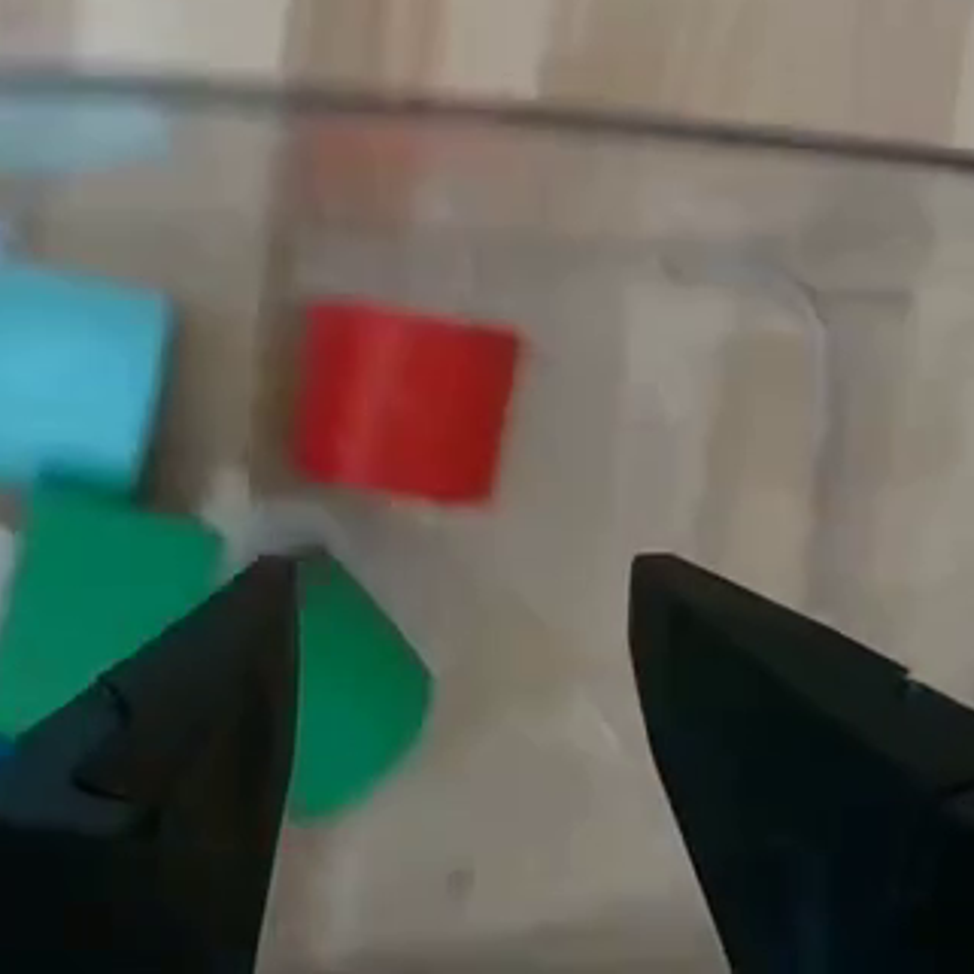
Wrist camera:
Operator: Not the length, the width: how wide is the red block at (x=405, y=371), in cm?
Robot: 3.4 cm
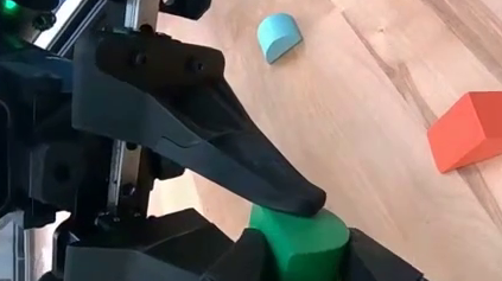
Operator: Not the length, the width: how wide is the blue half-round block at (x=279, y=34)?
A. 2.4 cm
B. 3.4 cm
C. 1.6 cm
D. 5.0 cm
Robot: B.
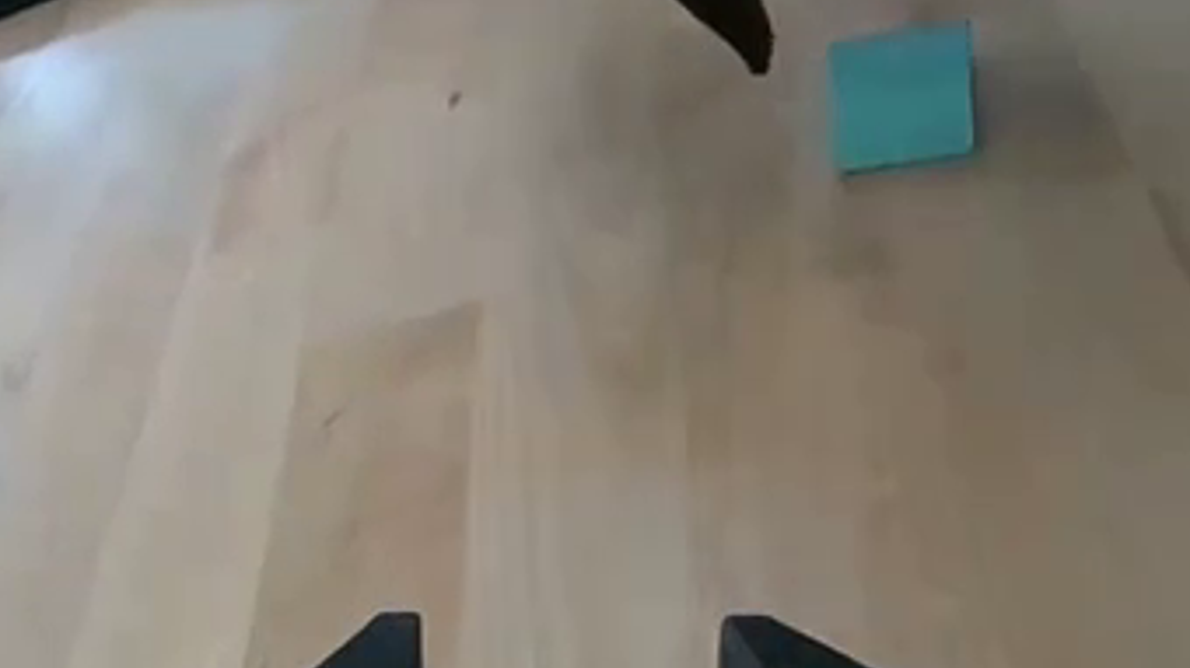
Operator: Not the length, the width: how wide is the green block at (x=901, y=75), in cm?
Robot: 2.8 cm
